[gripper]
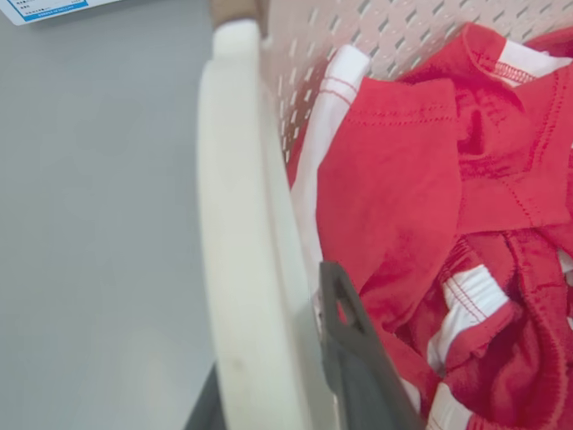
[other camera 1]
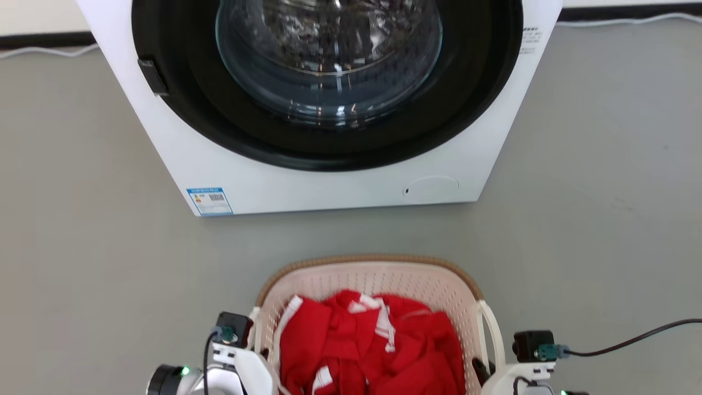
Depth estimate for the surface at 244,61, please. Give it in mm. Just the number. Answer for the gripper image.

65

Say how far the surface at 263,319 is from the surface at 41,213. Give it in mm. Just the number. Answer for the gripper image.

208

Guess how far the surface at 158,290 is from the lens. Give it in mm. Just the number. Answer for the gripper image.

216

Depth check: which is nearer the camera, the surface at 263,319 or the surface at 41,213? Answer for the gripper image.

surface at 263,319

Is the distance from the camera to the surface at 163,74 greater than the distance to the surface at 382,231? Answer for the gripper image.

Yes.

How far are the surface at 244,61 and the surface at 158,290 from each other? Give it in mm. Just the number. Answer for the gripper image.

175

